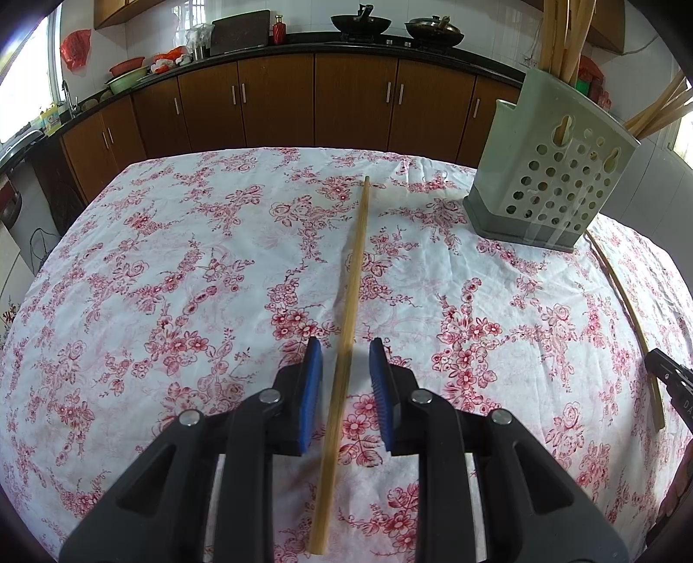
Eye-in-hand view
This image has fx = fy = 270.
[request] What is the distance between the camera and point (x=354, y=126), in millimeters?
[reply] 1152 millimeters
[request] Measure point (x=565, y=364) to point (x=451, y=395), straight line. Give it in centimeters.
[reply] 9.3 centimeters
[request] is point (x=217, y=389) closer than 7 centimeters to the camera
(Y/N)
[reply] N
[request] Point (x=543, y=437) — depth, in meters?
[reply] 0.097 meters
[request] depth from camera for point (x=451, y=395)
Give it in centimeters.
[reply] 11.7 centimeters
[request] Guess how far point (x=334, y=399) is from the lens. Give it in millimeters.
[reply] 115 millimeters
